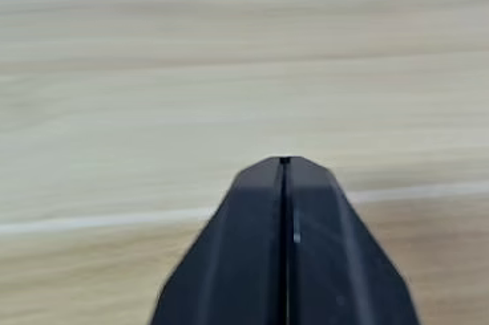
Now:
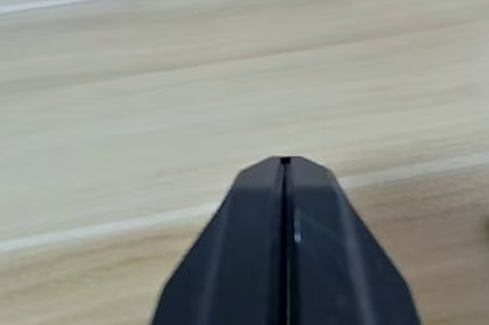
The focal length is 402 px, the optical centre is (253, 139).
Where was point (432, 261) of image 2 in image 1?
out of view
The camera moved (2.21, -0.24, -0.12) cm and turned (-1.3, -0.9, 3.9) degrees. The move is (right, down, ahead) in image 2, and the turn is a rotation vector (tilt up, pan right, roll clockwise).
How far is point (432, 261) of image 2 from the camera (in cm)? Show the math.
Same point in image 1: out of view, so can't triangulate
Depth by eye: about 10.6 cm
